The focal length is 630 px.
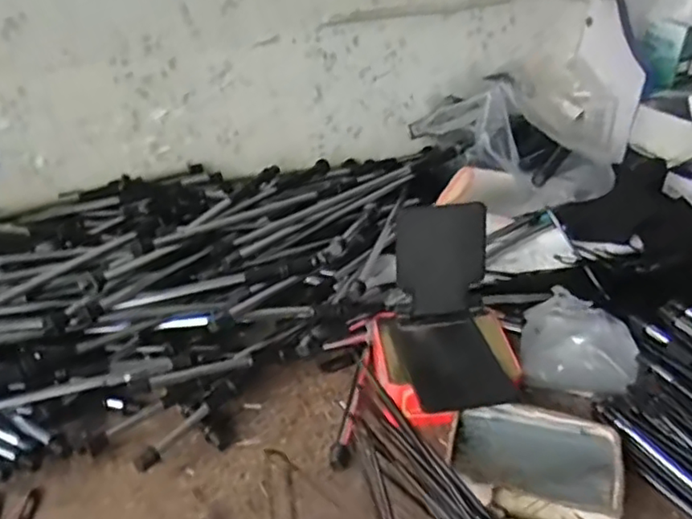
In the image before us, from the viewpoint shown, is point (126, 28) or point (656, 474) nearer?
point (656, 474)

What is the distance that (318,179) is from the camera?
0.816m

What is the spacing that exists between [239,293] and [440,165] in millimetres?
348

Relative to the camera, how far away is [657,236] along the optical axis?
2.318 feet

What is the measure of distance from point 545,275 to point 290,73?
15.13 inches

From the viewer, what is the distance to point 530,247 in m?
0.712

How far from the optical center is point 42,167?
28.10 inches

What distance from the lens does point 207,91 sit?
0.748 meters

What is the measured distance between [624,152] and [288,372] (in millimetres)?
534

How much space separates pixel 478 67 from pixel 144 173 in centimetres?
46.4

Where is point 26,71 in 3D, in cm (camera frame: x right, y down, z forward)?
(-33.5, -19.7, 65.9)

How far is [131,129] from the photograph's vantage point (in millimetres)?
735

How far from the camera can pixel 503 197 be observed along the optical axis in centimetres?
76.5

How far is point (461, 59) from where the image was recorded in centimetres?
84.4

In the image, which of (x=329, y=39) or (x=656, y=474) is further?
(x=329, y=39)

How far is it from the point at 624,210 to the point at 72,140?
632 mm

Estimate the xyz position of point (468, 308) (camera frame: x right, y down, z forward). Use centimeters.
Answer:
(11.0, 4.3, 56.2)

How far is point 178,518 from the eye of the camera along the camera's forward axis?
48.4 centimetres

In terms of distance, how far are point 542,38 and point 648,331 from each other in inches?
18.83

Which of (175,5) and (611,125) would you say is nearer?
(175,5)

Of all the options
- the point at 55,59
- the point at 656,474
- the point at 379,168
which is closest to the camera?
the point at 656,474

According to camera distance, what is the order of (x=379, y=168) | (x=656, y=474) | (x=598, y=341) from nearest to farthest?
(x=656, y=474), (x=598, y=341), (x=379, y=168)

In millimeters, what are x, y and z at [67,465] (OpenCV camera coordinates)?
(-228, 169, 517)
